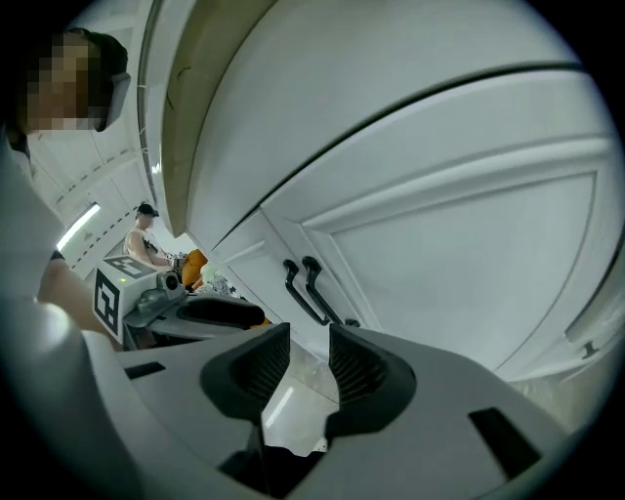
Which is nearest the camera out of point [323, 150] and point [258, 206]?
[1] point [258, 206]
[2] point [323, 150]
2
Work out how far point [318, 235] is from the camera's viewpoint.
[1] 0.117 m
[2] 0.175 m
1
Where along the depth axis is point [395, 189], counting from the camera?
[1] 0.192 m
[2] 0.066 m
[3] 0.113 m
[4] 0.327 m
2
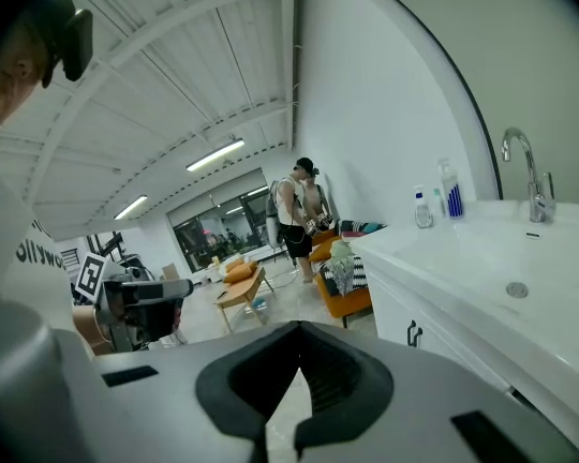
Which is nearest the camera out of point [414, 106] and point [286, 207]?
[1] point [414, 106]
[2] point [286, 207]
1
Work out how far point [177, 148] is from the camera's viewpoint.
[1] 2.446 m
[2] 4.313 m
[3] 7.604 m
1
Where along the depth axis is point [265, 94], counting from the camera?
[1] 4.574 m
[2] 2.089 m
2
